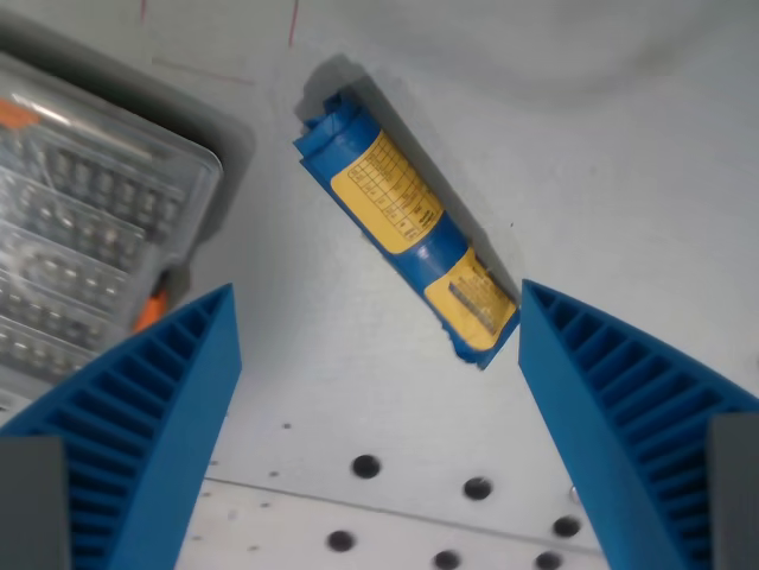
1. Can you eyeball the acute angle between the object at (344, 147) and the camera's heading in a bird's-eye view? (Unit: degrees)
roughly 35 degrees
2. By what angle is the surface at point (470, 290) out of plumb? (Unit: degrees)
roughly 78 degrees
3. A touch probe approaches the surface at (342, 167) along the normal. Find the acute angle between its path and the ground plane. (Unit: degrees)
roughly 71 degrees
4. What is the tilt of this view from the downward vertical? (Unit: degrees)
roughly 24 degrees
